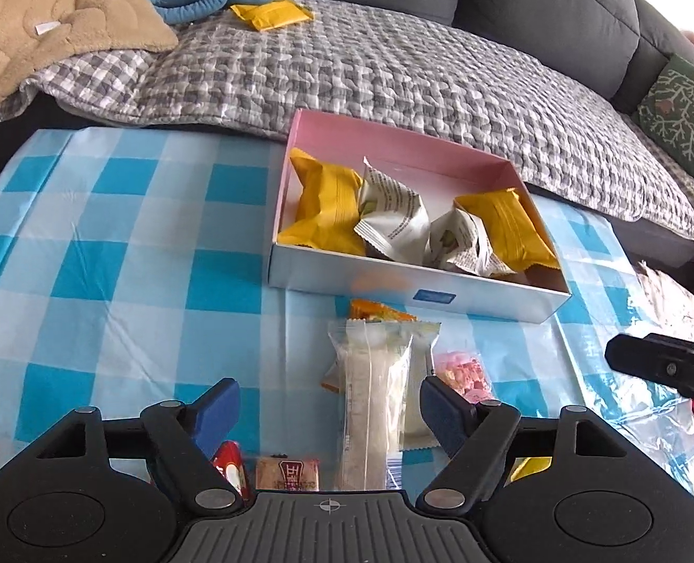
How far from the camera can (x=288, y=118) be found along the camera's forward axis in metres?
0.396

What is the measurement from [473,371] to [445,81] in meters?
0.383

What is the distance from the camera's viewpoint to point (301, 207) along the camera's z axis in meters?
0.295

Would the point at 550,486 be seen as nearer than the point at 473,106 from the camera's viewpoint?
Yes

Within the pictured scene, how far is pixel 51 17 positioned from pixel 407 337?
62.6 centimetres

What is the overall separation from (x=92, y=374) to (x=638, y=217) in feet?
2.521

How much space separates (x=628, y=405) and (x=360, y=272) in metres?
0.302

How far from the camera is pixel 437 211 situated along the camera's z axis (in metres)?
0.390

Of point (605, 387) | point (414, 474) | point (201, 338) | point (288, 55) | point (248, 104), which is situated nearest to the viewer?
point (414, 474)

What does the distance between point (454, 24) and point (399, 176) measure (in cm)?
68.6

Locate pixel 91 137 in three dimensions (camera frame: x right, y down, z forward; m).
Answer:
(-0.275, -0.160, 0.339)

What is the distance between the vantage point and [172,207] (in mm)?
312

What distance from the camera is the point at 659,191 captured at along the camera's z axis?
56.1 cm

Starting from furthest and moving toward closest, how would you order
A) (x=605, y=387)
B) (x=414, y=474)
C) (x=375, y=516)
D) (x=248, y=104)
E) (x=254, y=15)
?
1. (x=254, y=15)
2. (x=248, y=104)
3. (x=605, y=387)
4. (x=414, y=474)
5. (x=375, y=516)

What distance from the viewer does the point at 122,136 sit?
1.150ft

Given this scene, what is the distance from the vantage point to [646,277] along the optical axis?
0.547 m

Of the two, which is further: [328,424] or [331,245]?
[331,245]

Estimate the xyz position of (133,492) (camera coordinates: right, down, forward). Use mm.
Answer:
(-38, 38, 55)

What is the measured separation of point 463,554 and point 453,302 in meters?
0.265

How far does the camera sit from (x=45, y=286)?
23.4 cm

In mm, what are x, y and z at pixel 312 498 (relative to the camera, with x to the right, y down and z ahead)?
(-6, 38, 60)

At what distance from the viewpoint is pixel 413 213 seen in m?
0.298

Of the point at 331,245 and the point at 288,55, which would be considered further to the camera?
the point at 288,55
